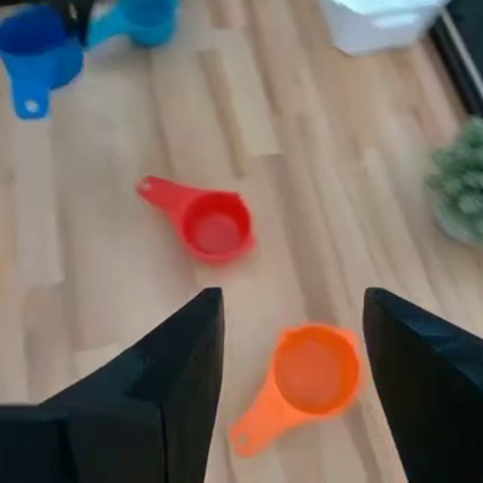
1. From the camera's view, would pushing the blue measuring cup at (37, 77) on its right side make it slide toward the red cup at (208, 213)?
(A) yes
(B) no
(B)
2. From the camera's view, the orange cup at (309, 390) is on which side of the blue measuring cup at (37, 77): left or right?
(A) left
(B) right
(B)
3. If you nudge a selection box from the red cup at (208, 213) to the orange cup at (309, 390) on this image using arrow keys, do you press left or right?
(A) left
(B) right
(B)
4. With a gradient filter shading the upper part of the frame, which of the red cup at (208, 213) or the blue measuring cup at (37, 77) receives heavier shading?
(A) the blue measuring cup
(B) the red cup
(A)
